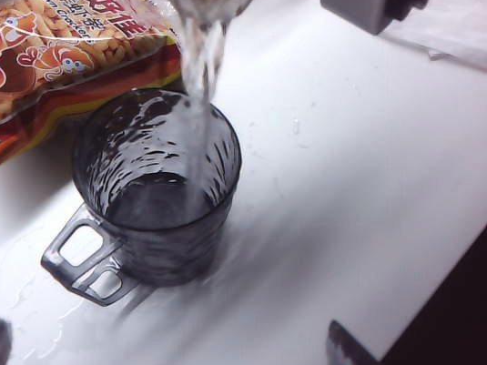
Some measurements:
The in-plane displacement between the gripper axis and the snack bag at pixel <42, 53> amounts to 0.09 meters to the left and 0.02 meters up.
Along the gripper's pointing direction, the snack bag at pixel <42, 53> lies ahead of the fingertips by 0.19 meters.
